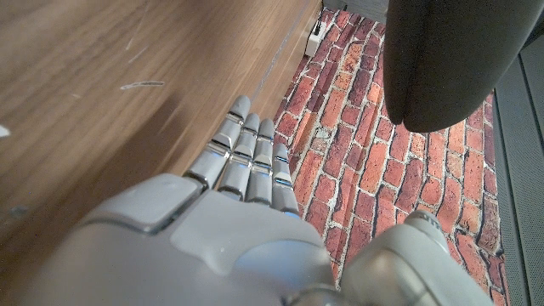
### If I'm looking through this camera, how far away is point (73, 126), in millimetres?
112 mm.

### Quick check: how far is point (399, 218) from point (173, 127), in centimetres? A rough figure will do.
69 cm.

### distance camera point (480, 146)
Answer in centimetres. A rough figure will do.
72 cm.

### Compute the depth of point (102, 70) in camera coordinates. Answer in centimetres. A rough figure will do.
12 cm.

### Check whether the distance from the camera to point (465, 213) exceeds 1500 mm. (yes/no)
No.

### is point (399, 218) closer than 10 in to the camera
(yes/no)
No.

